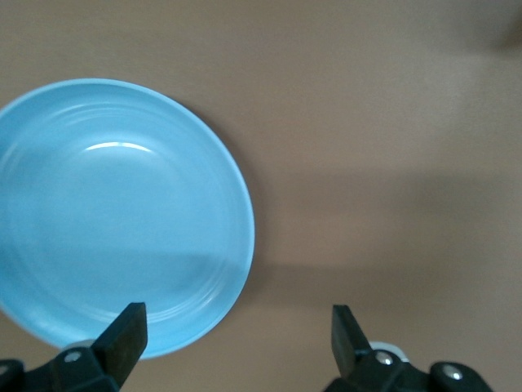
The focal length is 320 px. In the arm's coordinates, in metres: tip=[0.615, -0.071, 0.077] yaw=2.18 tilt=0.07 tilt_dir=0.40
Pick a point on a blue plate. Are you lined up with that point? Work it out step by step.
Blue plate: at (126, 206)
Spot straight below the gripper: (248, 266)
Error right in the picture: about -0.090 m
Error up in the picture: about 0.041 m
Picture right, in the arm's axes = (cos(yaw), sin(yaw)) = (cos(2.18), sin(2.18)) = (-0.572, 0.820)
Picture up, in the arm's axes = (-sin(yaw), cos(yaw)) = (-0.820, -0.572)
Move = error right * picture right + error up * picture up = -0.090 * (-0.572, 0.820) + 0.041 * (-0.820, -0.572) = (0.018, -0.097) m
Target = tip + move = (0.615, -0.071) + (0.018, -0.097) = (0.633, -0.168) m
Distance to move = sqrt(0.018^2 + (-0.097)^2) = 0.099 m
Lined up (within 0.02 m)? 0.099 >= 0.02, so no
